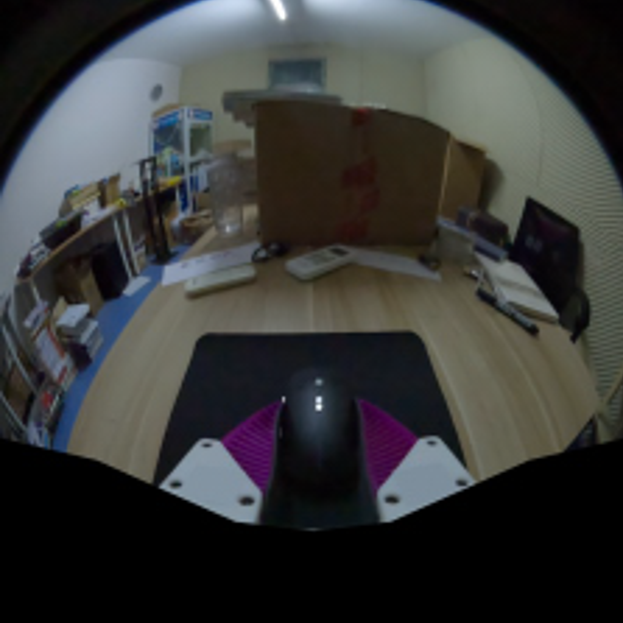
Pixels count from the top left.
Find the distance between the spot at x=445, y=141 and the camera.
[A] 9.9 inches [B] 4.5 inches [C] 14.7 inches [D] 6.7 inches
C
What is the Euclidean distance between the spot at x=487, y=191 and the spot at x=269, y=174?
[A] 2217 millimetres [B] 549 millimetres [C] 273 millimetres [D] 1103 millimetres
A
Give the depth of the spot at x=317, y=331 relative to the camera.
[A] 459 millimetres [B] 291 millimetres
B
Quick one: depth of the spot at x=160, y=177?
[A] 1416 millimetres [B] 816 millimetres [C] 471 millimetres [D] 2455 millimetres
D
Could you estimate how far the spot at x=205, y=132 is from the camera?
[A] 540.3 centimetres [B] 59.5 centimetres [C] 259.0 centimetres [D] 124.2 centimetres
C
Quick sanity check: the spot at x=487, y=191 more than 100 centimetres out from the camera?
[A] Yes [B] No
A
